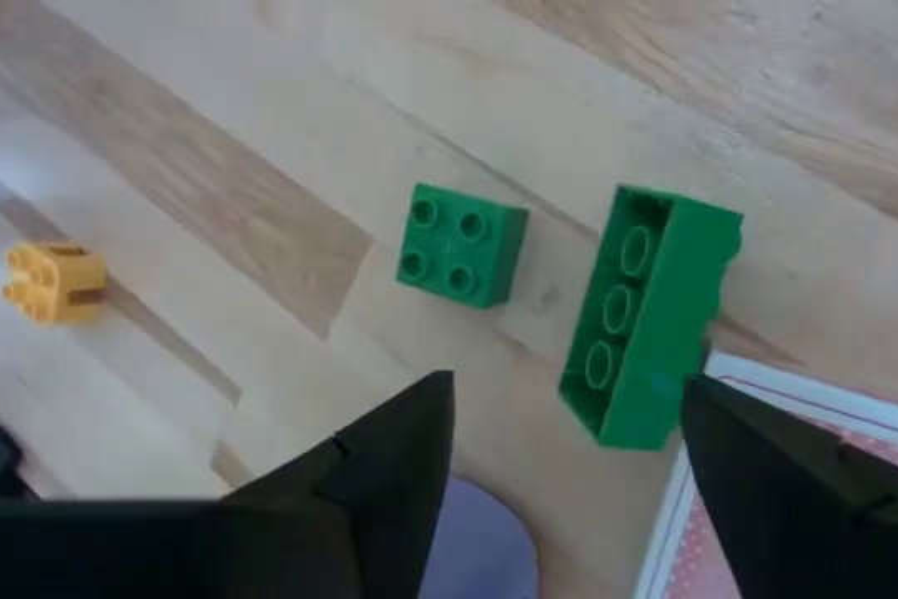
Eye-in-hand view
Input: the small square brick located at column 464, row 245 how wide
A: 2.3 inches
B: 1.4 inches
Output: B
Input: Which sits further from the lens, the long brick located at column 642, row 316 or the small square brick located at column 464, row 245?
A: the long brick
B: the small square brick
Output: B
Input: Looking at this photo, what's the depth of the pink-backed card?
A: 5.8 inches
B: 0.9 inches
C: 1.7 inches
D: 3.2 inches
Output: A
